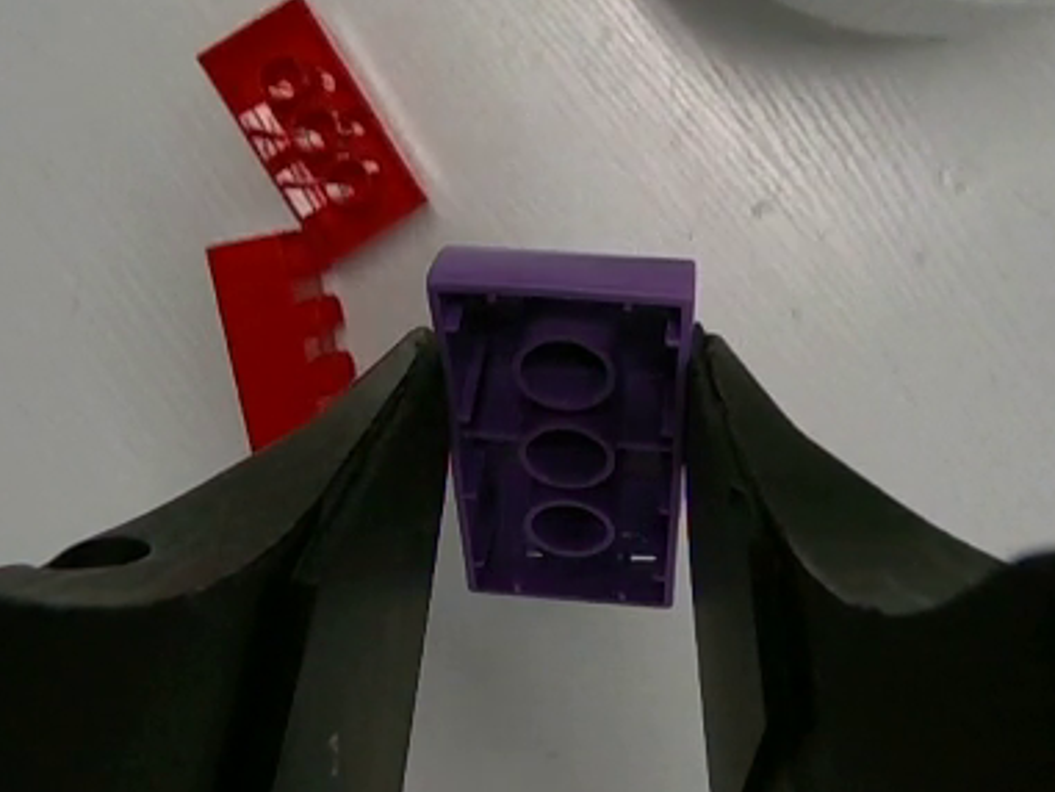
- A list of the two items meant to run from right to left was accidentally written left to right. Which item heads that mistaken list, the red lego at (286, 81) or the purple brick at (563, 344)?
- the red lego
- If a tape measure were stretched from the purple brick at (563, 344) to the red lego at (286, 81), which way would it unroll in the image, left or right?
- left
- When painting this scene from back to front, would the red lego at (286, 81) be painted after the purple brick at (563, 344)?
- no
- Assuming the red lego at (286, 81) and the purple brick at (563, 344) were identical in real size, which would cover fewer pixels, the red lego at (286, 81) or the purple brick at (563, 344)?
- the red lego
